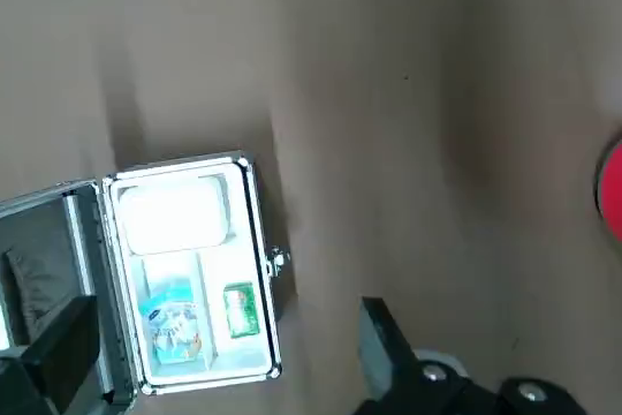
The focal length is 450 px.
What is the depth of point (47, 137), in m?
0.593
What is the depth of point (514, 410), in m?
0.087
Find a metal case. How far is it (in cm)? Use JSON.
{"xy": [93, 221], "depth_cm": 48.1}
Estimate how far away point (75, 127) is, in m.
0.592
